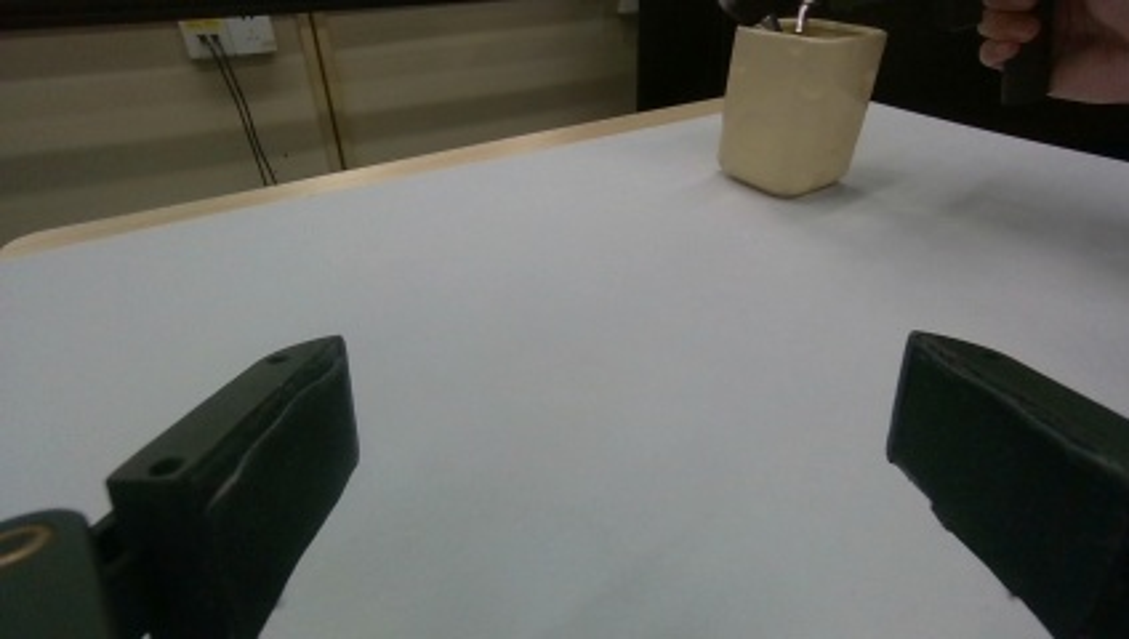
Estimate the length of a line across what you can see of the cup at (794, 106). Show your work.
True size ≈ 9.8 cm
Edge pixels: (728, 95), (864, 118)
Size in the image = √((864 - 728)² + (118 - 95)²) = 138 px
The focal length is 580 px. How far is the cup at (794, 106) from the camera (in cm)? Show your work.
Depth = focal length · true size / size in the image = 580 · 9.8 / 138 = 41.2 cm
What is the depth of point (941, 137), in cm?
54.5
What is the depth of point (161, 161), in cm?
124.9
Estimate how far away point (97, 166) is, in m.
1.189
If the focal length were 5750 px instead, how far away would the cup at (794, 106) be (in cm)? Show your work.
Depth = focal length · true size / size in the image = 5750 · 9.8 / 138 = 408.3 cm
